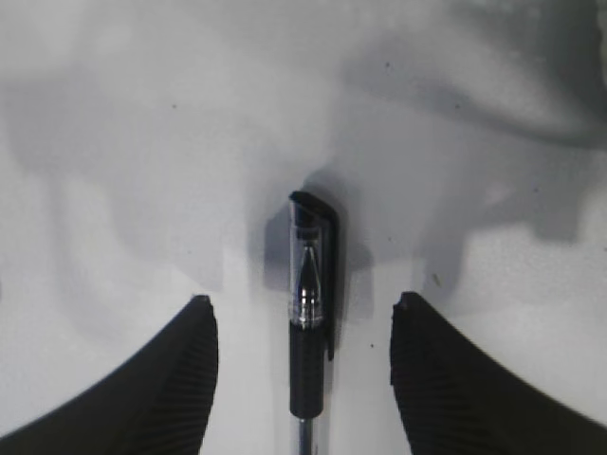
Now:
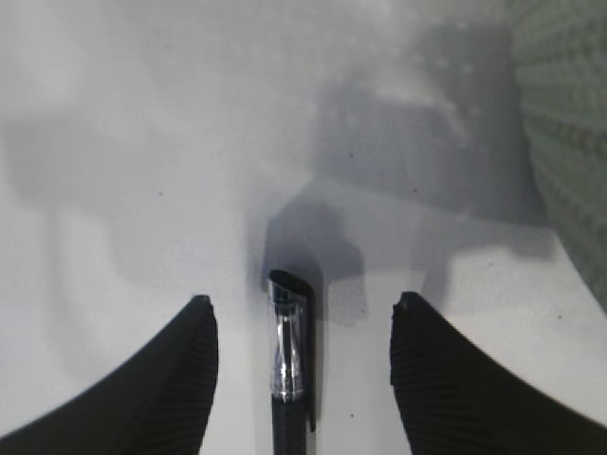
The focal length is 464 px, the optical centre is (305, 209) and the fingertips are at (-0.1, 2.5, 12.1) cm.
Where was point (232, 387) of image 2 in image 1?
[246, 317]
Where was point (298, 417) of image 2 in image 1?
[316, 344]
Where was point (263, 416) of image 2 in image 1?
[279, 342]
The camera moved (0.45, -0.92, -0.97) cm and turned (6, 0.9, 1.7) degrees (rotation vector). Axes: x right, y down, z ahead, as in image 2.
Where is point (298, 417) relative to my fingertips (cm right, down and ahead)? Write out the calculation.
Match in image 1: (316, 344)
Lens distortion: small
Corrected for the turn = (316, 344) rotated by (-6, -0.9, -1.7) degrees = (314, 398)
Disparity in y = 398 − 417 = -19 px
Pixels from centre = 398 − 209 = 189 px
Depth = (focal length × move down − pixels from centre × move ahead) / disparity = (464 × (-0.92) − 189 × (-0.97)) / (-19) = (-426.88 − (-183.33)) / (-19) = -243.55 / (-19) = 12.8 cm
Right of the camera = (x − centre x) × depth / focal length = (298 − 305) × 12.8 / 464 = -0.2 cm
Down from the camera = (y − centre y) × depth / focal length = (417 − 209) × 12.8 / 464 = 5.7 cm
From the fingertips = (right, down, depth) − fingertips = (-0.2, 5.7, 12.8) − (-0.1, 2.5, 12.1) = (-0.1, 3.2, 0.7) cm
Would the fingertips close on that exact spot? no
